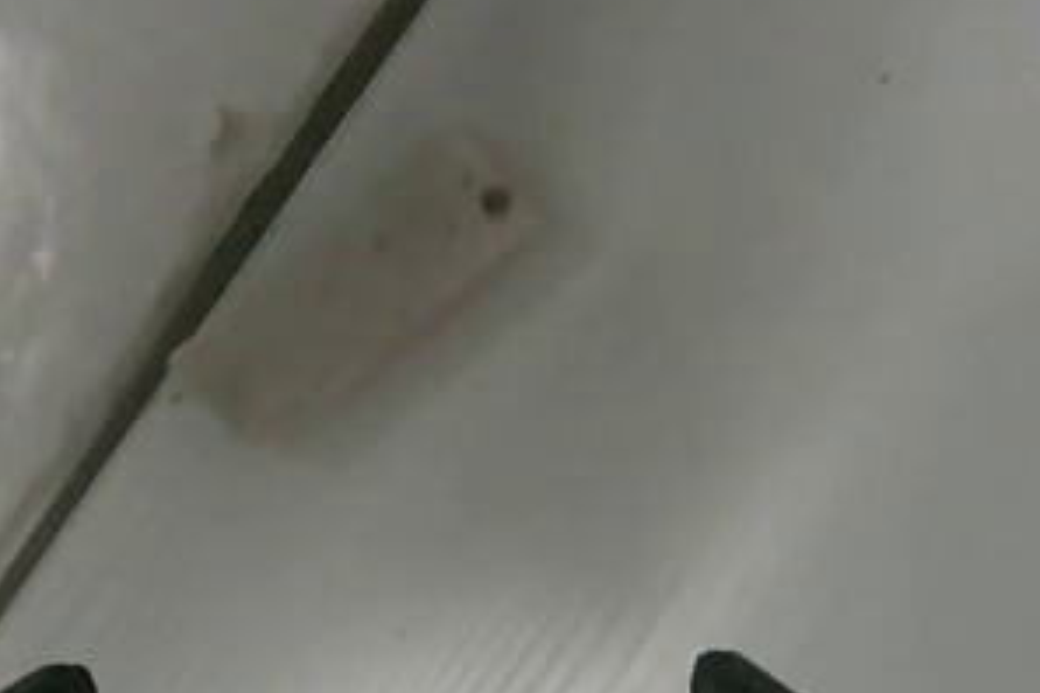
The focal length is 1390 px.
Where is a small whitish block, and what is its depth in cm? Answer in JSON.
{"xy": [306, 330], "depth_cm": 20.7}
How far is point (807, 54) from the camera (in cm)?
20.1
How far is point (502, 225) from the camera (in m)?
0.203
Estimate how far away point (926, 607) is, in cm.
21.8
